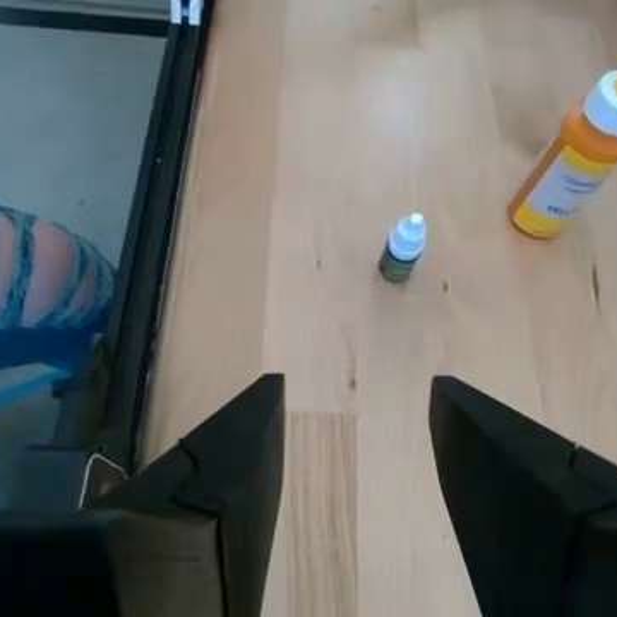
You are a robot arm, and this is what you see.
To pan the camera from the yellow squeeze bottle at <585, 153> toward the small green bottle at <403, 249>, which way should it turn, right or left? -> left
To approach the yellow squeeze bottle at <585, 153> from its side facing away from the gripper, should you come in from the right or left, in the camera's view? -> right
